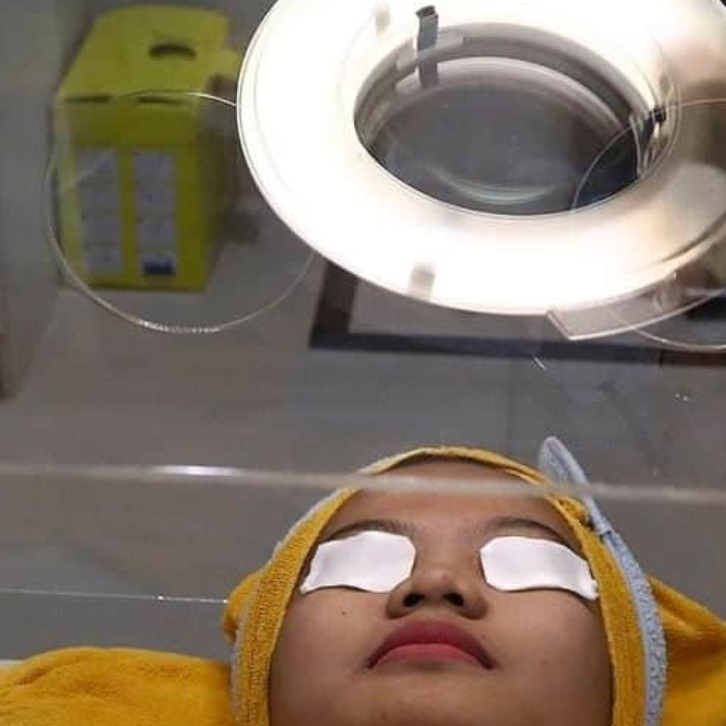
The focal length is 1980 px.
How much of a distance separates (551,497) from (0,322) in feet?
1.59

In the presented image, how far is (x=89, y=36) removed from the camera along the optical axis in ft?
4.39

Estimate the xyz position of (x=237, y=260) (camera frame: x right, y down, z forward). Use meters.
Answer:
(-0.08, -0.06, 1.21)

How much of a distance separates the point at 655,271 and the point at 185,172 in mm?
297

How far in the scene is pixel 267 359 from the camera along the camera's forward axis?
1.17 meters

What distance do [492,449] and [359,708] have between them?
22 cm

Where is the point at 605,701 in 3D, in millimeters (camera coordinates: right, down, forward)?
(132, 185, 1068)

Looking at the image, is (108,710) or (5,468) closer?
(5,468)

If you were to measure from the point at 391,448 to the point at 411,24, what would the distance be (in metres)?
0.29

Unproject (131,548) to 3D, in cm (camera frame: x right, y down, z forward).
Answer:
(-13, 11, 114)

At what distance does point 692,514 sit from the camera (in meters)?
0.93

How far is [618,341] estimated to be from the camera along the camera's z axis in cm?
114

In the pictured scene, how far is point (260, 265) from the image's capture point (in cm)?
120

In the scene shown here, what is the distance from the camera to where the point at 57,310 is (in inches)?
48.2

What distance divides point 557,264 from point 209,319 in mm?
213

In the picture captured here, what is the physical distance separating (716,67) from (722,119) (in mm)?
44

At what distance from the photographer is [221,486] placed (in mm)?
891

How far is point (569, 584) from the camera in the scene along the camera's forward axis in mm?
1064

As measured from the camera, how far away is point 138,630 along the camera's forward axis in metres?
1.28

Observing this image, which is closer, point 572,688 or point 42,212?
point 572,688

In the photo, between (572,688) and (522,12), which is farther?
(522,12)
